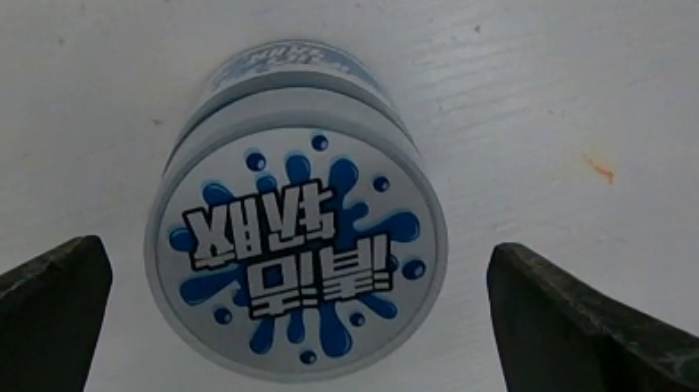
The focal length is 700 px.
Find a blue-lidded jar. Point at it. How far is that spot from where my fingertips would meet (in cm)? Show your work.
Where the fingertips would meet: pixel (294, 256), depth ≈ 14.9 cm
Blue-lidded jar: pixel (295, 246), depth ≈ 14.5 cm
Forward = object depth - fingertip depth = 14.5 - 14.9 = -0.4 cm
Right of the fingertips ≈ 0.0 cm
Down from the fingertips ≈ -0.2 cm
Straight-line distance = √(forward² + right² + down²) = √((-0.4)² + 0.0² + (-0.2)²) = 0.4 cm
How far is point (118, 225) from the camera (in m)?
0.217
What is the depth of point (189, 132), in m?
0.153
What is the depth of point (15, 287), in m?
0.113
